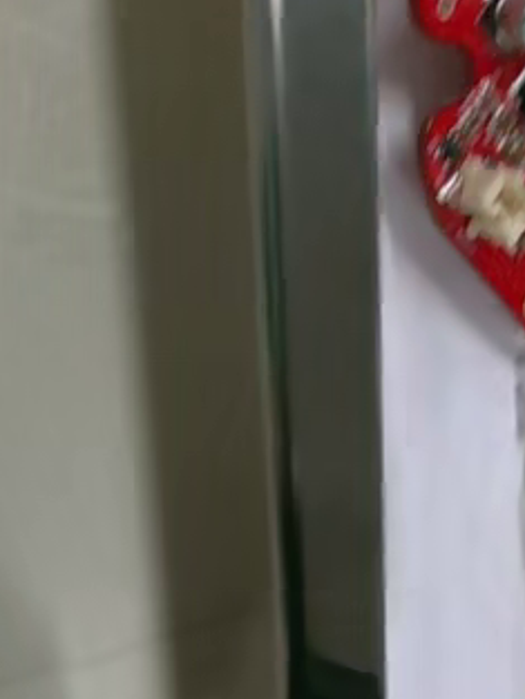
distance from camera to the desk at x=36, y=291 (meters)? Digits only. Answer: 0.103
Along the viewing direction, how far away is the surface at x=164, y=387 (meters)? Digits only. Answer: 0.110
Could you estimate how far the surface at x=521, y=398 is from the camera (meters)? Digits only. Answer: 0.132
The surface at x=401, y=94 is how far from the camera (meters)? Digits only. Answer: 0.116
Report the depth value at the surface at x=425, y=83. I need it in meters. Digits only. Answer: 0.117
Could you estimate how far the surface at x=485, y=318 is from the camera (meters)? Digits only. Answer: 0.127
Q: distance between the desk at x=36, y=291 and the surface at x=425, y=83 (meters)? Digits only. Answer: 0.056
